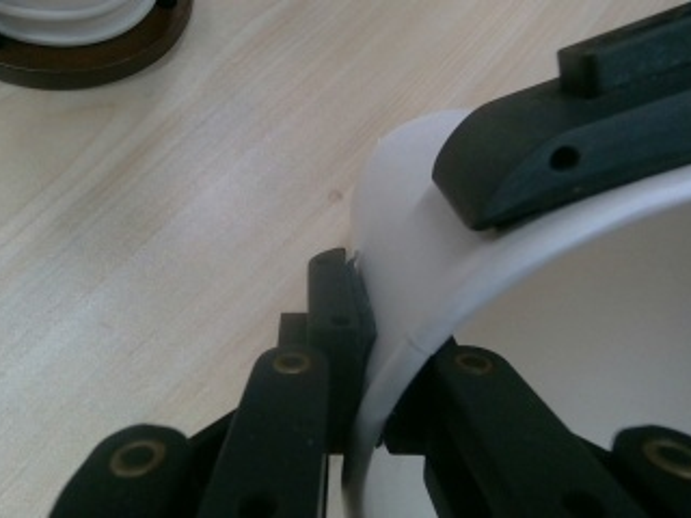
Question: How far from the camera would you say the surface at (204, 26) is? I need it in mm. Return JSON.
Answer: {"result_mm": 198}

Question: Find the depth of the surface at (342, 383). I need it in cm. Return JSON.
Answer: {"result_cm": 7.9}

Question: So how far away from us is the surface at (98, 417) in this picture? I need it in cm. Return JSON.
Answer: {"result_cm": 14.7}

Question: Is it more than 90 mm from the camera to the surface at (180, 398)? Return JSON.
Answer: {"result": true}

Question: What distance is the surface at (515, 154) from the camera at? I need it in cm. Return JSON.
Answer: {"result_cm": 6.4}

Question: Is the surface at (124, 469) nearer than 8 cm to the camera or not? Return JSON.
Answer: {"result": true}

